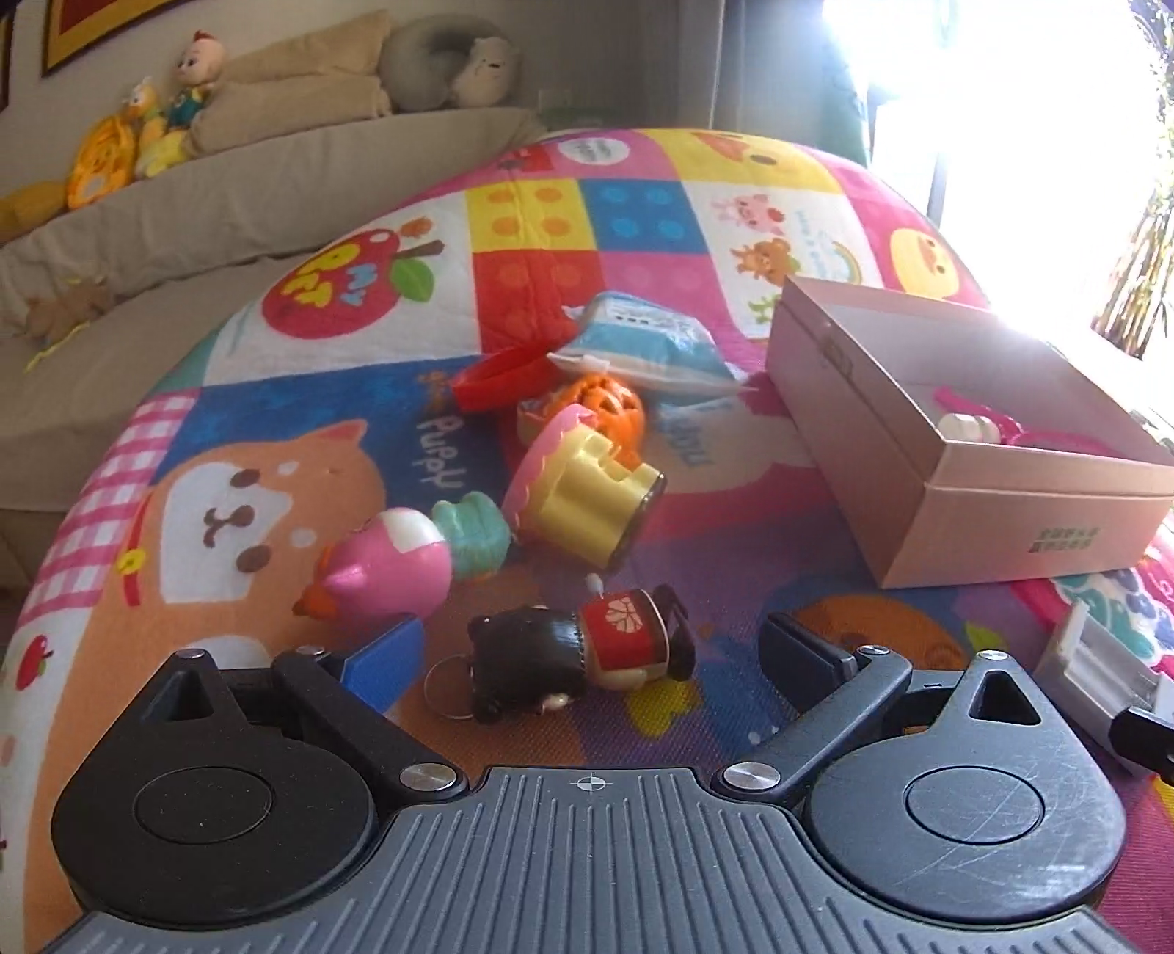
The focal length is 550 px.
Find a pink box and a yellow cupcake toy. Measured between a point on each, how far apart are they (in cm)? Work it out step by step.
Pink box: at (1028, 529), depth ~ 17.3 cm
Yellow cupcake toy: at (588, 492), depth ~ 18.0 cm
Offset across the image ~ 18.3 cm
Depth offset = 18.0 - 17.3 = 0.7 cm
Distance = sqrt(offset across the image**2 + depth offset**2) = sqrt(18.3**2 + 0.7**2) = 18.3 cm
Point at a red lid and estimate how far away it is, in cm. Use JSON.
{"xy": [507, 375], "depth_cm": 27.2}
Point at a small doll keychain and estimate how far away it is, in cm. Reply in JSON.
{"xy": [624, 632], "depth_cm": 14.7}
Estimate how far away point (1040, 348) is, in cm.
27.2
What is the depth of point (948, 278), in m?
0.51
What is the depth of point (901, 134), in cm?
217.8
